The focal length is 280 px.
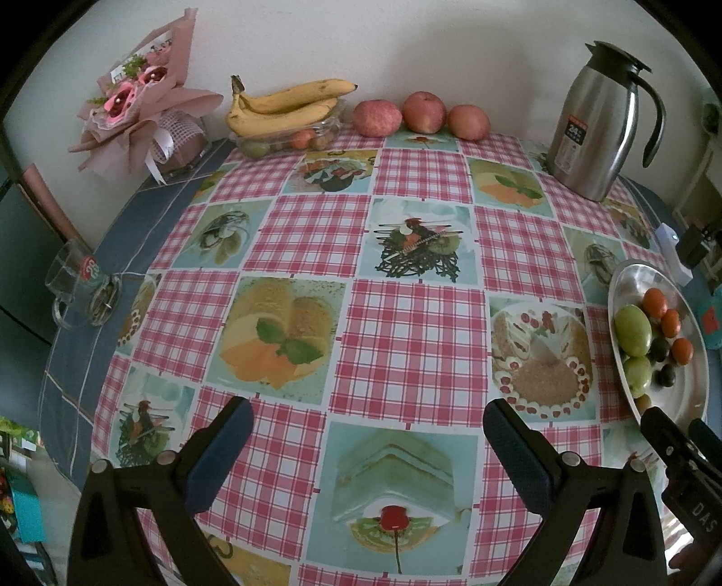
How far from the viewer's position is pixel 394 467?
17.9cm

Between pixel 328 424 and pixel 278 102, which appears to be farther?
pixel 278 102

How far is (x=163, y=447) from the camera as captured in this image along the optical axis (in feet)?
0.617

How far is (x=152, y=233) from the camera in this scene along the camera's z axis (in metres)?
0.335

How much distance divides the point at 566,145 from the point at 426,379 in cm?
40.8

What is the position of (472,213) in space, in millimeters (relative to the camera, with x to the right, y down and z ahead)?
(125, -122, 292)

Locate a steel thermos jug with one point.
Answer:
(595, 121)

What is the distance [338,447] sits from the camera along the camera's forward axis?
0.189 m

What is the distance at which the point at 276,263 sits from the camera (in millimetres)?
275

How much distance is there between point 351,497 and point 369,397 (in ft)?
0.259

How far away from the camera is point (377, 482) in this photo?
0.571ft

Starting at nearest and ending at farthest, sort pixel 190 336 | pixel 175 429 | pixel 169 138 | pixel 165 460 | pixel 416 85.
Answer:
pixel 165 460 < pixel 175 429 < pixel 190 336 < pixel 169 138 < pixel 416 85

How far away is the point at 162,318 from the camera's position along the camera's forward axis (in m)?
0.256

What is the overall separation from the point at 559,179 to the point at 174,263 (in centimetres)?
58.3

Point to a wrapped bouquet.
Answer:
(139, 104)

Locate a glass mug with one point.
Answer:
(76, 288)

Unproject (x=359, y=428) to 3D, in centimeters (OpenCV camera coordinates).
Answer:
(-0.4, 8.3, 19.6)

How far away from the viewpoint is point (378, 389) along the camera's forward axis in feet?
0.687

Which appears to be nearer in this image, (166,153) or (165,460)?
(165,460)

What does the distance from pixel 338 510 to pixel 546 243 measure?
0.339m
